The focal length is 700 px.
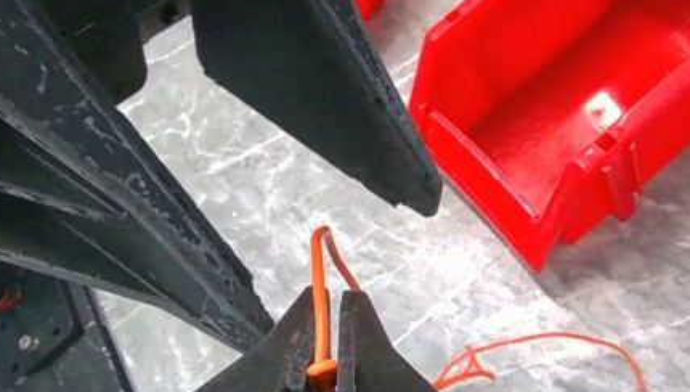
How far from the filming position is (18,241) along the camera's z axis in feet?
0.480

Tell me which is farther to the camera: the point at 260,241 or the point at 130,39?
the point at 260,241

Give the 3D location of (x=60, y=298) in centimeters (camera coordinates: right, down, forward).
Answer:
(-20.4, 7.3, 50.1)

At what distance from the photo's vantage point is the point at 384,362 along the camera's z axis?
0.099m

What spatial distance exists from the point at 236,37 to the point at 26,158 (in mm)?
55

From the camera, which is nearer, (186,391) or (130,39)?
(130,39)

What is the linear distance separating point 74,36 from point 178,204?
59 mm

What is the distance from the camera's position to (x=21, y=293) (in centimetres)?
52.0

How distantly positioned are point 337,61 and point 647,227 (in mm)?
263

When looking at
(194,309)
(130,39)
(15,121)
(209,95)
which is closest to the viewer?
(15,121)

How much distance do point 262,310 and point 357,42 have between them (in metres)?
0.057

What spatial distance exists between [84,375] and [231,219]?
0.475 ft

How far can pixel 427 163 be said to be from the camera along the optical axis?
15.0cm

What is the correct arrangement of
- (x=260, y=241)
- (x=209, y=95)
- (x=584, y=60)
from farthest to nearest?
(x=209, y=95)
(x=260, y=241)
(x=584, y=60)

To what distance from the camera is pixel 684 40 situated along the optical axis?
38.4 centimetres

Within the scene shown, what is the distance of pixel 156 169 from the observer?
0.119 metres

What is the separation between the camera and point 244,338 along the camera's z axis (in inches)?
5.17

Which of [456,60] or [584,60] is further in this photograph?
[584,60]

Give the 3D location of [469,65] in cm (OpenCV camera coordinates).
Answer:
(6.9, -7.2, 38.4)

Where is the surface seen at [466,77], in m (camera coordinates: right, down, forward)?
(0.068, -0.066, 0.390)

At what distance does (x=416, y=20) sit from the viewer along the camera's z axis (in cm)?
48.1

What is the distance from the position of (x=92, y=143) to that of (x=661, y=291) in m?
0.301

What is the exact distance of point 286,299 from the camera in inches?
16.88
